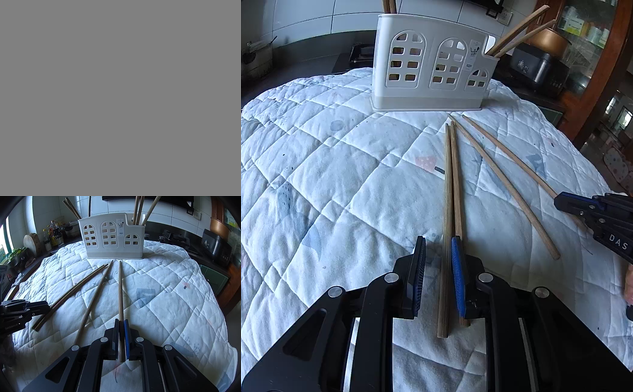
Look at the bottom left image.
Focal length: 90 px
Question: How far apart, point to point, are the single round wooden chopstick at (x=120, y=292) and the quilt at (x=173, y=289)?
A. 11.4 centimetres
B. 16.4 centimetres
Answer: A

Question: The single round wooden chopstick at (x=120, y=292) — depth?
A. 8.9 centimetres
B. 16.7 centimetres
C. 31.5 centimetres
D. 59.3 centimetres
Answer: B

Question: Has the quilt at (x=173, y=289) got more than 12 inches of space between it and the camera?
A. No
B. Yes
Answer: A

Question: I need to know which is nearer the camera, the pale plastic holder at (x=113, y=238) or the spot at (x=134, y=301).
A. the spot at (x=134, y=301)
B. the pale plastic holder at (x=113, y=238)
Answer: A

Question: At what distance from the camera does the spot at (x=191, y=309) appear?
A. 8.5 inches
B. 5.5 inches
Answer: B

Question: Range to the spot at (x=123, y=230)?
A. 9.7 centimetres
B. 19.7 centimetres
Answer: B

